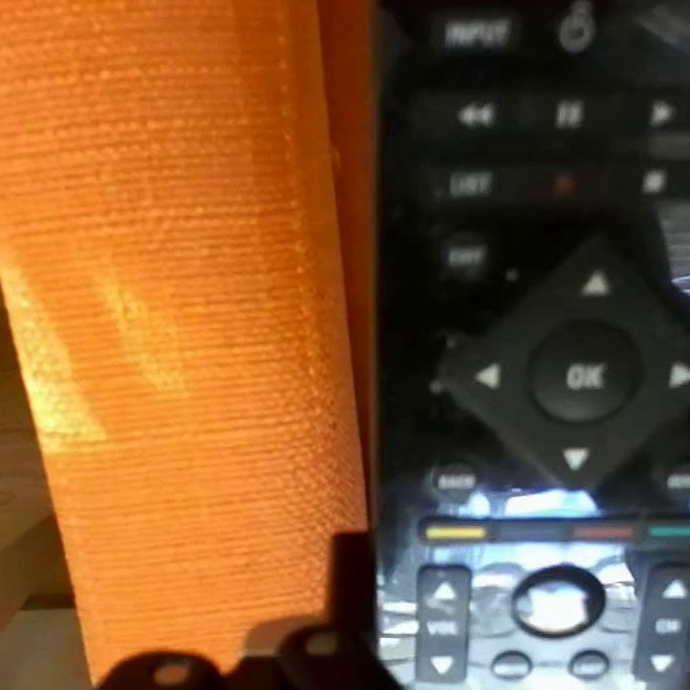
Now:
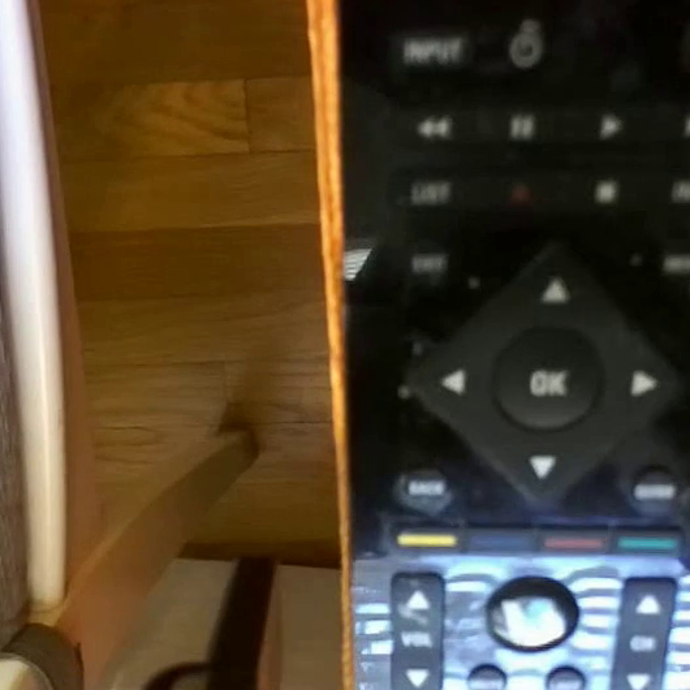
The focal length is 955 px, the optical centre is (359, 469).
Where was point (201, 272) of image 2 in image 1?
hidden
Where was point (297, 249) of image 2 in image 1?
hidden
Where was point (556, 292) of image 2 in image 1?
moved
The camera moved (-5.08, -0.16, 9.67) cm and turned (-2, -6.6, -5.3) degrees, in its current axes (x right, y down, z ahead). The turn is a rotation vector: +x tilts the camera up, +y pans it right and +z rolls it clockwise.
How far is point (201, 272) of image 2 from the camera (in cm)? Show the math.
Same point in image 1: hidden, so can't triangulate
Estimated depth ~ 84.0 cm
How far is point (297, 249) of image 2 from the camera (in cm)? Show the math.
Same point in image 1: hidden, so can't triangulate
Estimated depth ~ 82.5 cm
